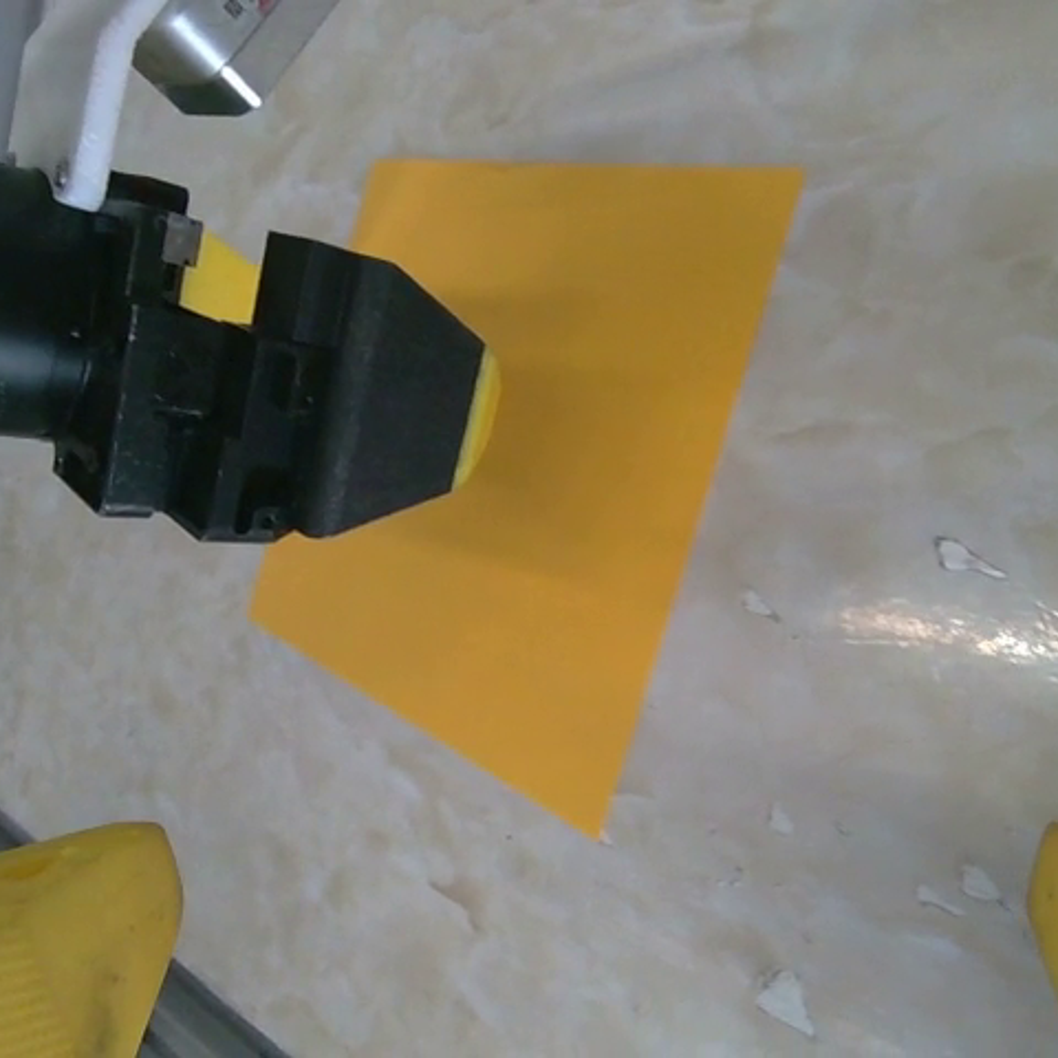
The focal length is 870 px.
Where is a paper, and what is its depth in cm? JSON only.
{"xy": [499, 611], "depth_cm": 28.1}
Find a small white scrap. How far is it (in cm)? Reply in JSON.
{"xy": [783, 992], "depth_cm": 21.1}
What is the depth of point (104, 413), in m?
0.169
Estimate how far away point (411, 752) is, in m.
0.298
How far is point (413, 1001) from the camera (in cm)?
28.3
